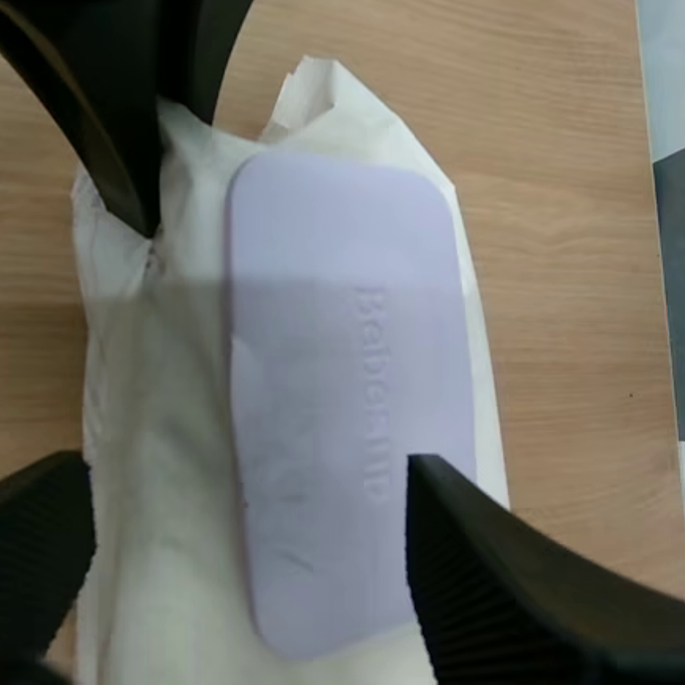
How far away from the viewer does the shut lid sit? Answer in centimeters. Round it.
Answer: 14 centimetres.
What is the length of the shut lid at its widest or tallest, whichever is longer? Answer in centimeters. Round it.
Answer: 12 centimetres.
